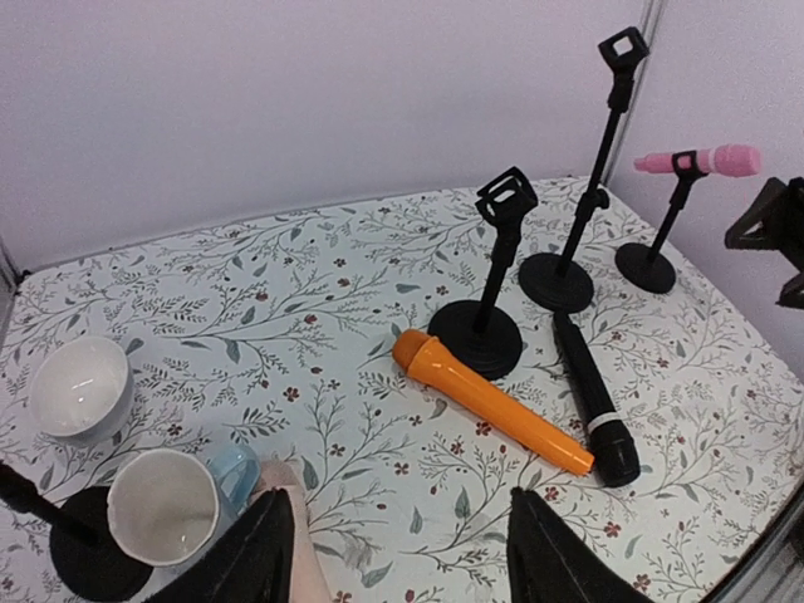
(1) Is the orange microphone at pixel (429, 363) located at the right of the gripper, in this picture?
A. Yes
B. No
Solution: A.
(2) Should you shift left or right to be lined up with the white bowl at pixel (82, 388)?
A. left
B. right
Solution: A.
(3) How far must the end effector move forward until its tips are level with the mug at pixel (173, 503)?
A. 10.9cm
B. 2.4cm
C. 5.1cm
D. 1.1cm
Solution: A.
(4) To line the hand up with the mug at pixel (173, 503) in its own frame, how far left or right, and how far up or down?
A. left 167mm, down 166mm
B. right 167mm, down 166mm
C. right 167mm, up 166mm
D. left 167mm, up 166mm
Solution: A.
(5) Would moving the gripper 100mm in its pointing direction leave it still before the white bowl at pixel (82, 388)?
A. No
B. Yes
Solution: B.
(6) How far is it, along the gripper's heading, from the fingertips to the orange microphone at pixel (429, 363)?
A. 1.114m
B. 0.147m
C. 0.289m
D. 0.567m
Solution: C.
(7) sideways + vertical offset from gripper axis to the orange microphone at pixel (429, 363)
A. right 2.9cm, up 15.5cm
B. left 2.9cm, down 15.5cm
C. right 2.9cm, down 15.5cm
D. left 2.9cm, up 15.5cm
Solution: C.
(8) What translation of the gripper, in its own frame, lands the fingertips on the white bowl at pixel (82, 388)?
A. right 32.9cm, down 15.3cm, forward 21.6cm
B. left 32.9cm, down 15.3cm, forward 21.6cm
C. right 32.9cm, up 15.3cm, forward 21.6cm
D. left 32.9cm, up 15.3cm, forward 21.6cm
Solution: B.
